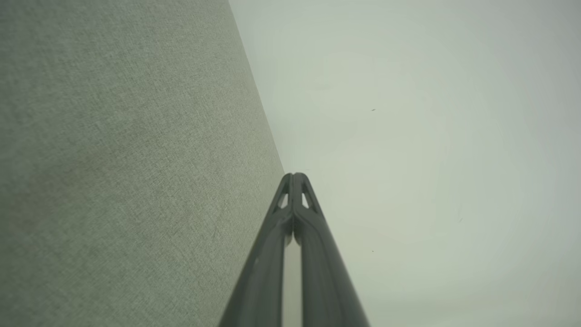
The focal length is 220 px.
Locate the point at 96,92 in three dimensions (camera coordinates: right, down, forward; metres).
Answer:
(-0.116, -0.047, 0.125)

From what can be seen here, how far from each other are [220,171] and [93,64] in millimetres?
128

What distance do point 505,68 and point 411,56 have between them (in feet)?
0.661

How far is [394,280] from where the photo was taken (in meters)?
0.898

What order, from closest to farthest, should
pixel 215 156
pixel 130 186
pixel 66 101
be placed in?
pixel 66 101 < pixel 130 186 < pixel 215 156

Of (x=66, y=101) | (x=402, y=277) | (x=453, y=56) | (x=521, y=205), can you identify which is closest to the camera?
(x=66, y=101)

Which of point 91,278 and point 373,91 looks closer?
point 91,278

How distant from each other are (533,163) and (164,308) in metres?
0.831

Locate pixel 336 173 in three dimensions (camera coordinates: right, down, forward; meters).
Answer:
(0.138, 0.007, 0.661)

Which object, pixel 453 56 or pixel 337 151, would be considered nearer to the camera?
pixel 453 56

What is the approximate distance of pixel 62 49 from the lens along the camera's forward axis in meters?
0.110

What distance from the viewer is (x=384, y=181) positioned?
0.662 m

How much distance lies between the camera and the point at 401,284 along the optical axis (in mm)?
894

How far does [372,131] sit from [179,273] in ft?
1.817

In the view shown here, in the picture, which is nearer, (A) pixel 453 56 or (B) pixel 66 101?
(B) pixel 66 101

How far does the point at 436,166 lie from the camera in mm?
624

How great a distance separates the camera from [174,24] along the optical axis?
0.634ft

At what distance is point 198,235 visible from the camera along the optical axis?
7.39 inches

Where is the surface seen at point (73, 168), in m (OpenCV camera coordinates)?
(-0.117, -0.002, 0.112)

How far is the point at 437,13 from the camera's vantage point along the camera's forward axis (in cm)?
43.8

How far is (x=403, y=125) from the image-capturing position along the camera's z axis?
573 mm

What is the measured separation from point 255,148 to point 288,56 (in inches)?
11.96

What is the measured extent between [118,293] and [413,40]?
62.6 centimetres
